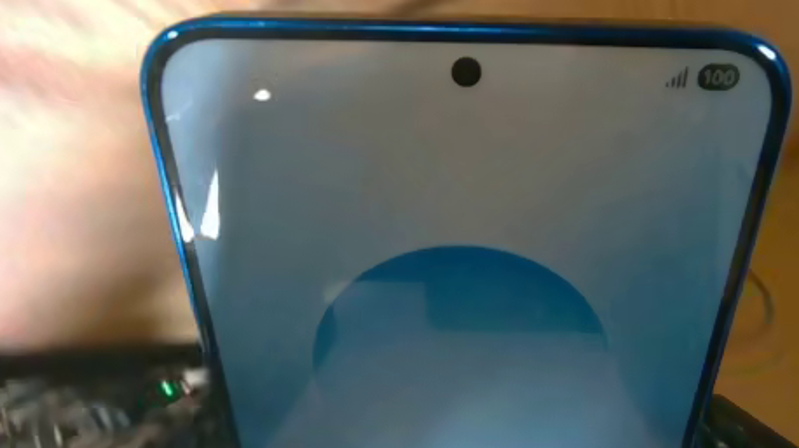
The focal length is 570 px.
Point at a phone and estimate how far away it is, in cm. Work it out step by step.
Position in the image: (466, 192)
Opposite edges: (185, 272), (742, 278)
Apparent size = √((742 - 185)² + (278 - 272)²) = 557 px
Actual size ≈ 7.6 cm
Distance from the camera = focal length · actual size / apparent size = 570 · 7.6 / 557 = 7.8 cm
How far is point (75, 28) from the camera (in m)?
0.172
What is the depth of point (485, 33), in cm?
6.5
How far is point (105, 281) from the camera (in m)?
0.338
